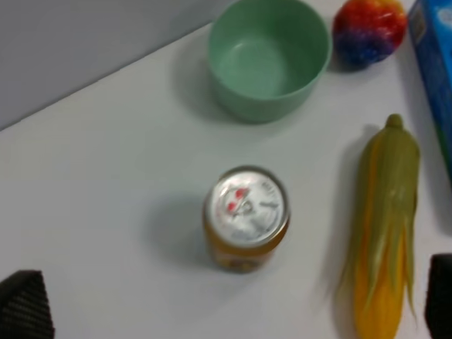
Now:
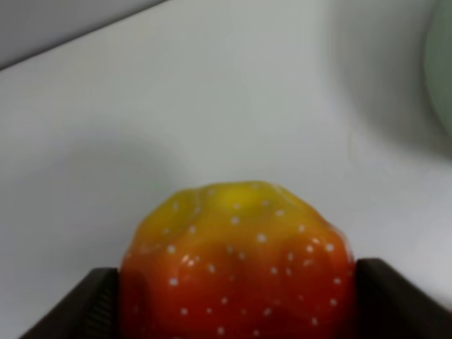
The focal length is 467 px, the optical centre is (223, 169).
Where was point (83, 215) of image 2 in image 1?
[29, 189]
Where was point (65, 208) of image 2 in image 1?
[20, 188]
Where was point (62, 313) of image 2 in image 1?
on the gripper
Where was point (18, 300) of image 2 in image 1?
out of view
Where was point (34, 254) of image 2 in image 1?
[5, 208]
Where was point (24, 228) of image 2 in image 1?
[0, 198]
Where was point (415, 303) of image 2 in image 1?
on the gripper
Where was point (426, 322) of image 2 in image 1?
on the gripper
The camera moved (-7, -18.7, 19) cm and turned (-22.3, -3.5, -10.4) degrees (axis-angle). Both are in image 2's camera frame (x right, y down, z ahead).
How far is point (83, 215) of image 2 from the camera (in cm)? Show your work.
Same point in image 1: (29, 189)
Lens distortion: small
Corrected for the turn = (29, 189) rotated by (22.3, 3.5, 10.4) degrees = (65, -33)
Disparity in y = -33 - 215 = -248 px
Pixels from centre = -33 - 169 = -202 px
Depth = (focal length × move down - pixels from centre × move ahead) / disparity = (467 × (-18.7) - (-202) × 19) / (-248) = (-8732.9 - (-3838)) / (-248) = -4894.9 / (-248) = 19.7 cm
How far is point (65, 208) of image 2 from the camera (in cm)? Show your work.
Same point in image 1: (20, 188)
Lens distortion: small
Corrected for the turn = (20, 188) rotated by (22.3, 3.5, 10.4) degrees = (56, -36)
Disparity in y = -36 - 208 = -244 px
Pixels from centre = -36 - 169 = -205 px
Depth = (focal length × move down - pixels from centre × move ahead) / disparity = (467 × (-18.7) - (-205) × 19) / (-244) = (-8732.9 - (-3895)) / (-244) = -4837.9 / (-244) = 19.8 cm
